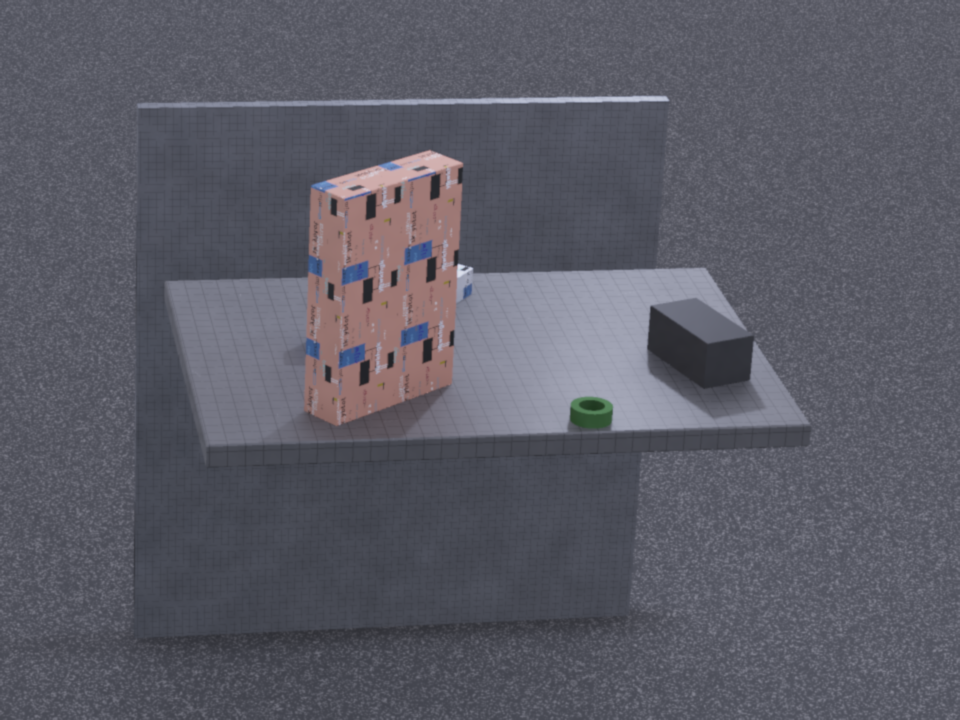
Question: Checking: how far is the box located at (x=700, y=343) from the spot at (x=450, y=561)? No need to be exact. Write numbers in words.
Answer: Ninety-five centimetres.

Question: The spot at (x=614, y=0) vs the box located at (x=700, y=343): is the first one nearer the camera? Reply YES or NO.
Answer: NO.

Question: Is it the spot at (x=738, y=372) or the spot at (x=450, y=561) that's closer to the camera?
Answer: The spot at (x=738, y=372).

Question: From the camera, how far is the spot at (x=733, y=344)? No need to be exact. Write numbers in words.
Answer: Three hundred eighty-seven centimetres.

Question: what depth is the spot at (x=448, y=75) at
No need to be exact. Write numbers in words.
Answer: Seven hundred fifteen centimetres.

